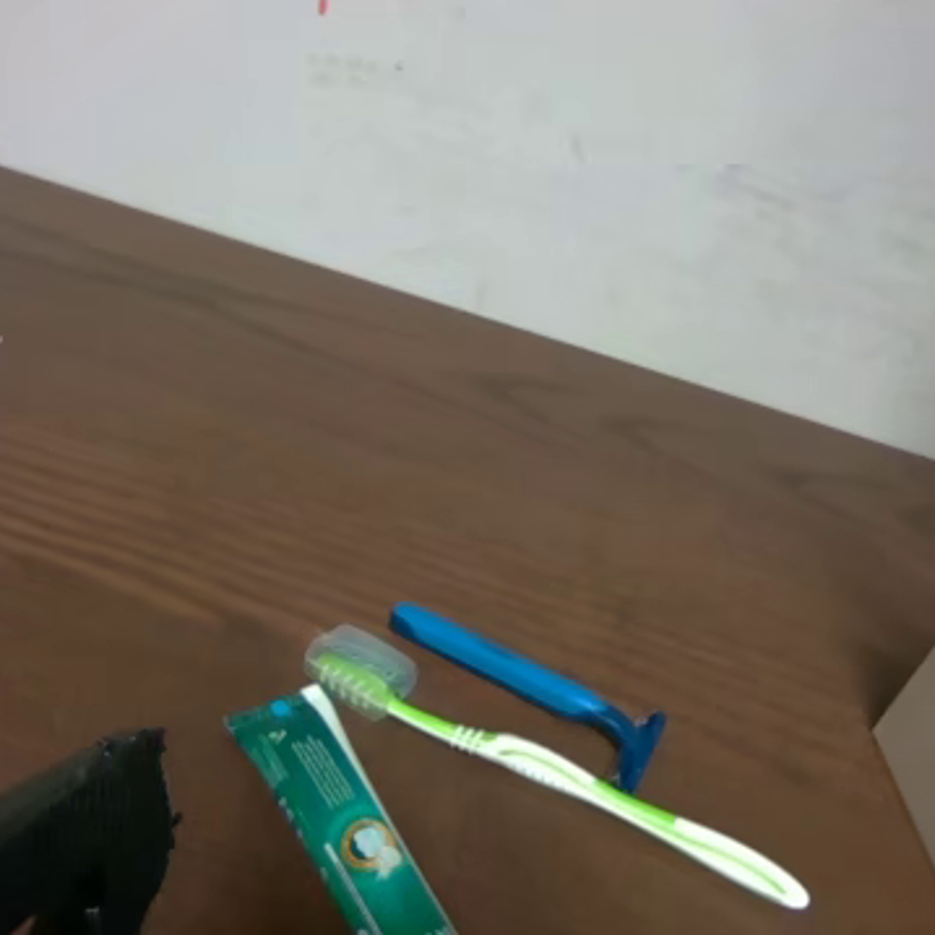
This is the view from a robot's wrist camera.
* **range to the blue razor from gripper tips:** 24.0 centimeters
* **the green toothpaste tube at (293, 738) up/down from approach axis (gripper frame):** 12.5 centimeters down
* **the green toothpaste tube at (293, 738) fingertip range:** 20.1 centimeters
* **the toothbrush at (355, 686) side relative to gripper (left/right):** left
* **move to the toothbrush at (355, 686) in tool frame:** 6.9 centimeters left, 12.5 centimeters down, 16.0 centimeters forward
